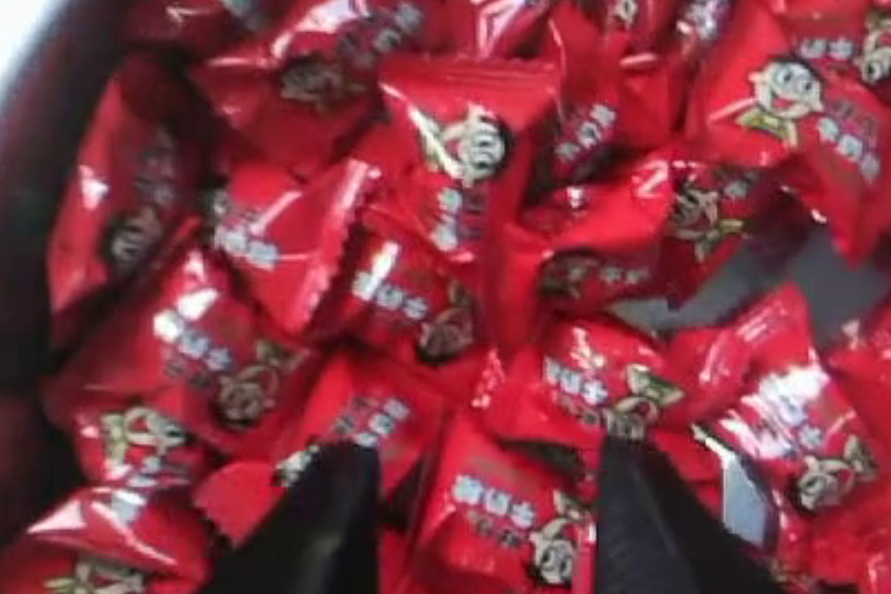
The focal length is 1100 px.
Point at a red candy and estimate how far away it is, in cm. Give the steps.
Position in the image: (293, 88)
Opposite edges: (289, 9), (378, 109)
Size in the image = √((378 − 289)² + (109 − 9)²) = 134 px
Real size ≈ 2.3 cm
Depth = focal length × real size / size in the image = 1100 × 2.3 / 134 = 18.9 cm
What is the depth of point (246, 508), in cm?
17.6
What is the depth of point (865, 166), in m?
0.181
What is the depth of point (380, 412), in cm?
18.5
